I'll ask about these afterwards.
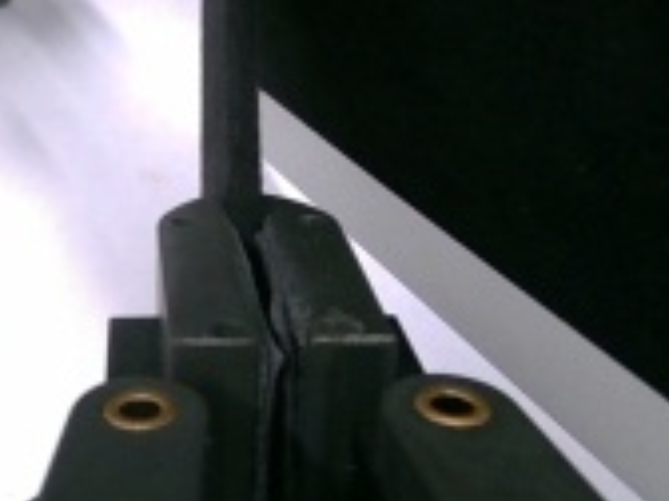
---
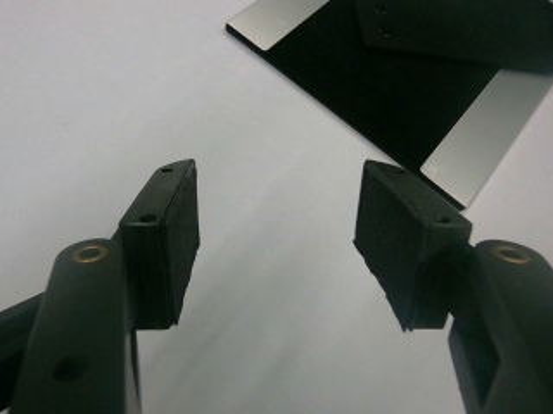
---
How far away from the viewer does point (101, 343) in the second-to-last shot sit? 0.225 m.
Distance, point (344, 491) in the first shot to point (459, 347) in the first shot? 0.135 m.
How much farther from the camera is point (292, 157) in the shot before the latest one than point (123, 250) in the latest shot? 0.164 m.
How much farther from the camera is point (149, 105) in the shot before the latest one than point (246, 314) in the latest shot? 0.111 m.
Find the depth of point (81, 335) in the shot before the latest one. 0.227 m.
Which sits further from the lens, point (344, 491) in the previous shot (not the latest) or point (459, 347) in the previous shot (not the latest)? Point (459, 347) in the previous shot (not the latest).
